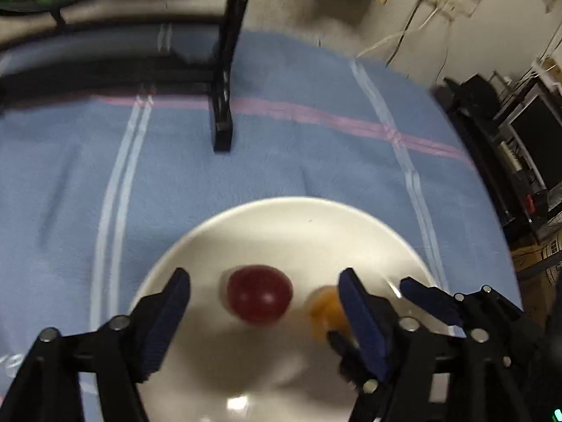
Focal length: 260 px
Prompt: Quick one: depth of the dark red speckled fruit? Round it.
Response: Maybe 14cm.

Prompt: Distance from the white plate seen at <245, 405> to the dark red speckled fruit seen at <259, 291>? Round it.
Response: It comes to 9cm.

Prompt: What does the dark red speckled fruit measure across? Round it.
Response: Probably around 4cm.

